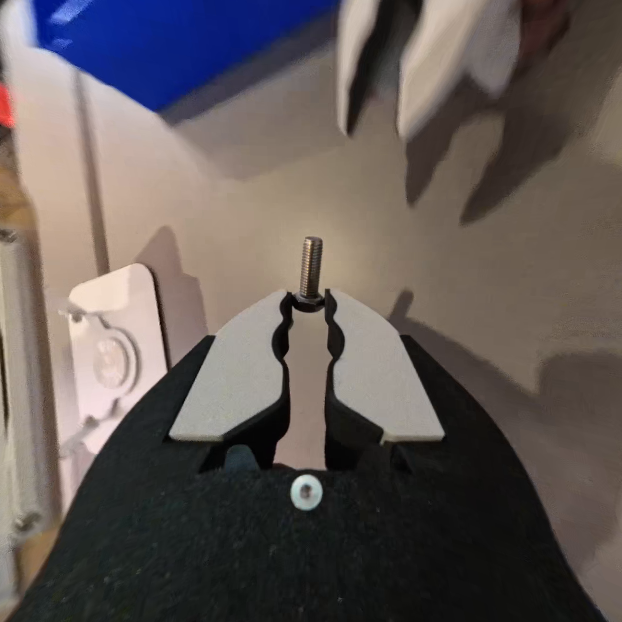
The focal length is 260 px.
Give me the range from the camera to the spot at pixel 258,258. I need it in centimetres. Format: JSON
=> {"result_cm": 25.9}
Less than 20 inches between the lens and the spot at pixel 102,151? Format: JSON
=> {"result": true}
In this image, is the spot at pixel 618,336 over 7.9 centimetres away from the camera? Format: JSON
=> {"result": true}
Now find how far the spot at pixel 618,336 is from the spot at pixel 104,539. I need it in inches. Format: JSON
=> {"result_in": 10.3}
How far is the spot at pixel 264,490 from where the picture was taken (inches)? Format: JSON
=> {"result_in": 1.9}
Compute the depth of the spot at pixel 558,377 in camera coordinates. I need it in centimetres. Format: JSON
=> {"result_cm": 17.6}
